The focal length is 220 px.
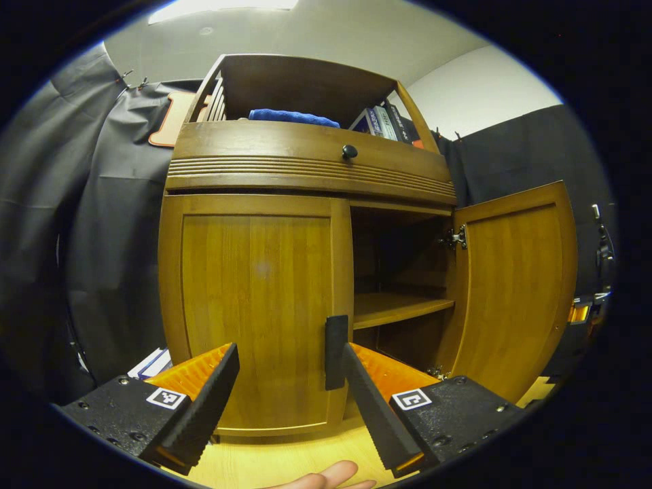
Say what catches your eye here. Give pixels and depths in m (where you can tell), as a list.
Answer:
- small black round knob [349,151]: 0.308 m
- brown wooden double-door shoe cabinet [307,272]: 0.283 m
- folded blue cloth [293,117]: 0.327 m
- pale wooden tabletop [273,462]

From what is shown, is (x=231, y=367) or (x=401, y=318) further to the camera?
(x=401, y=318)

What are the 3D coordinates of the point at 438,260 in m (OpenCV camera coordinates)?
(0.258, 0.039, 0.447)

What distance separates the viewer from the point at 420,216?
1.394 feet

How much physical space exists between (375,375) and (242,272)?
0.677 ft

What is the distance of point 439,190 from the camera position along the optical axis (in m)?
0.382

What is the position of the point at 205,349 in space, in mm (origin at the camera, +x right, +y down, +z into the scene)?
(-152, 158, 220)

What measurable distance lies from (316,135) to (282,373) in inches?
16.52

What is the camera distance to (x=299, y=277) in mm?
278

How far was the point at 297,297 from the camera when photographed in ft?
0.898

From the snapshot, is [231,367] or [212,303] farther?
[212,303]

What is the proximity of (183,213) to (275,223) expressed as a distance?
0.123 metres

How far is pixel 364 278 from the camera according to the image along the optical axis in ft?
2.276

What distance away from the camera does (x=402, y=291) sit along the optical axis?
57.7cm

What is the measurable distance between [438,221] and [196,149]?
49.2 cm

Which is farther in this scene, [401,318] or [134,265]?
[134,265]

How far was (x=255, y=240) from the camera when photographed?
0.863ft

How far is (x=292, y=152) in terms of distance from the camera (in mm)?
294
